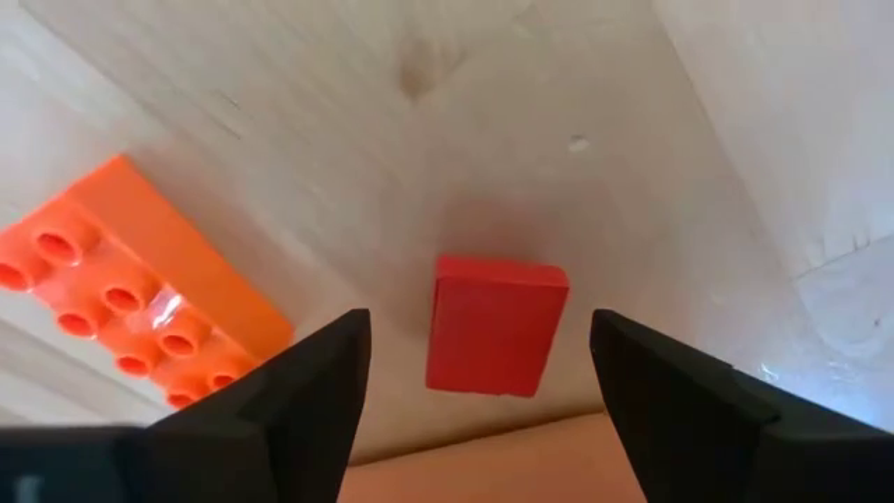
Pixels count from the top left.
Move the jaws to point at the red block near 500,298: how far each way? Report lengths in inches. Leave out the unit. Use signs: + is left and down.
(-0.1, -0.3)

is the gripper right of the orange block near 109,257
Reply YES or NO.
YES

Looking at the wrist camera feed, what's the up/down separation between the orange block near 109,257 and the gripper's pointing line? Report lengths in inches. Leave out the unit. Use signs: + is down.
-0.7

